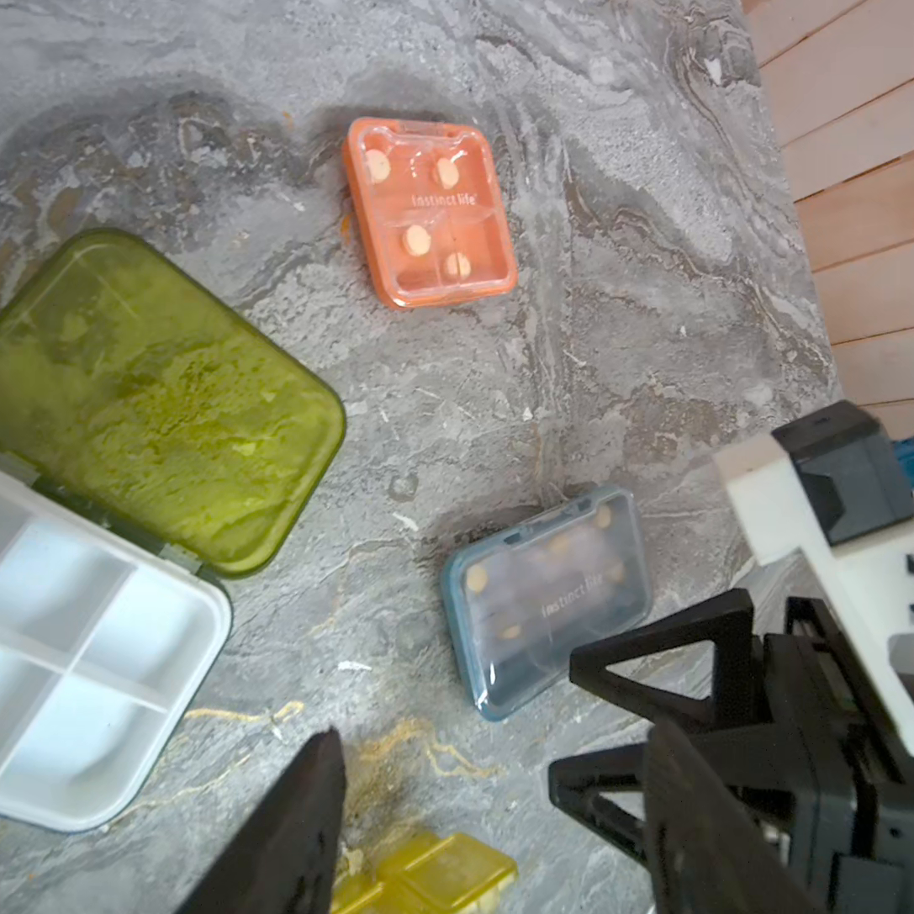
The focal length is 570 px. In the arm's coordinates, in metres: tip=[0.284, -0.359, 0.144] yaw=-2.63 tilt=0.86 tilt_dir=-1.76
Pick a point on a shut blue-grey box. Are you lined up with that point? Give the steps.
Shut blue-grey box: at (542, 599)
Going straight down, the gripper lands at: (273, 631)
Gap right in the picture ~ 0.114 m
Gap up in the picture ~ 0.001 m
Picture right, in the arm's axes = (cos(yaw), sin(yaw)) = (cos(-2.63), sin(-2.63)) = (-0.872, -0.490)
Picture up, in the arm's axes = (-sin(yaw), cos(yaw)) = (0.490, -0.872)
Move = gap right * picture right + gap up * picture up = 0.114 * (-0.872, -0.490) + 0.001 * (0.490, -0.872) = (-0.099, -0.057) m
New position = tip + move = (0.284, -0.359) + (-0.099, -0.057) = (0.185, -0.416) m
Distance to move = sqrt((-0.099)**2 + (-0.057)**2) = 0.114 m
Lined up (within 0.02 m)? 0.114 >= 0.02, so no
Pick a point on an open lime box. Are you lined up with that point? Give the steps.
Open lime box: at (139, 402)
Going straight down, the gripper lands at: (273, 631)
Gap right in the picture ~ -0.045 m
Gap up in the picture ~ 0.070 m
Picture right, in the arm's axes = (cos(yaw), sin(yaw)) = (cos(-2.63), sin(-2.63)) = (-0.872, -0.490)
Picture up, in the arm's axes = (-sin(yaw), cos(yaw)) = (0.490, -0.872)
Move = gap right * picture right + gap up * picture up = -0.045 * (-0.872, -0.490) + 0.070 * (0.490, -0.872) = (0.074, -0.039) m
New position = tip + move = (0.284, -0.359) + (0.074, -0.039) = (0.358, -0.398) m
Distance to move = sqrt(0.074**2 + (-0.039)**2) = 0.084 m
Lined up (within 0.02 m)? 0.084 >= 0.02, so no
